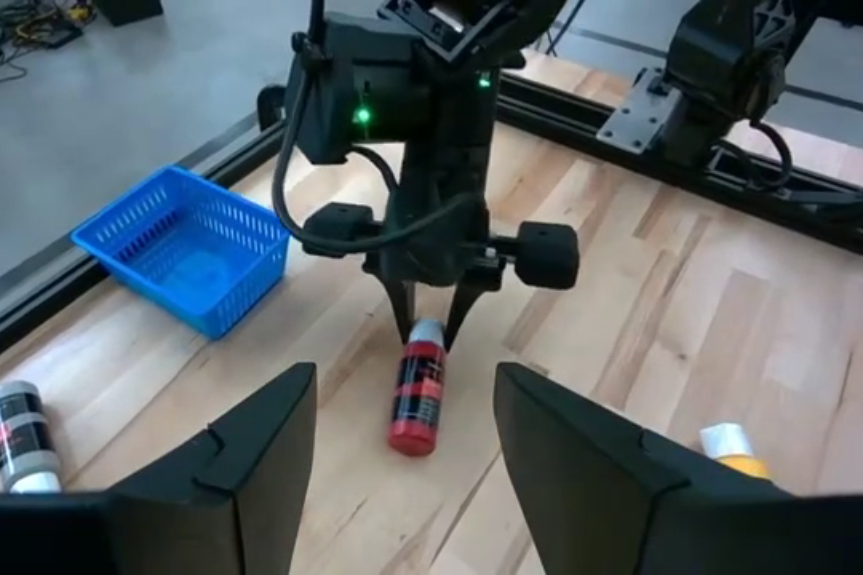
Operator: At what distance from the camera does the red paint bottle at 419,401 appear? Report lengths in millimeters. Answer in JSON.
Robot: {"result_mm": 350}
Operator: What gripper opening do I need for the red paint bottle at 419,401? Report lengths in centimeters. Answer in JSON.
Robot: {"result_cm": 3}
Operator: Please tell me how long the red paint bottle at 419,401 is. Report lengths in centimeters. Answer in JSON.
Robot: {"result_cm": 10}
